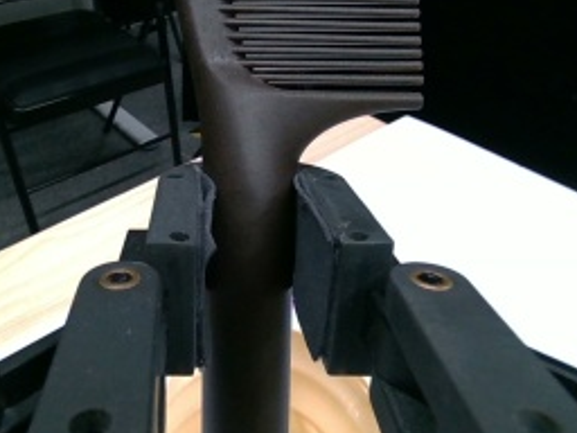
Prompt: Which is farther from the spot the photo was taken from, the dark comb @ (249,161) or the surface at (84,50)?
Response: the surface at (84,50)

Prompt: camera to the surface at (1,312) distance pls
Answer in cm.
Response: approximately 31.8 centimeters

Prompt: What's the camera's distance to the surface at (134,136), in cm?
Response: approximately 159.5 centimeters

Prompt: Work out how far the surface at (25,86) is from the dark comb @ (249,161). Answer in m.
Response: approximately 1.058 meters

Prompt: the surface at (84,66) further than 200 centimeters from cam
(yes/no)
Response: no

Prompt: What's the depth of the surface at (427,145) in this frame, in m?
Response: approximately 0.520 meters

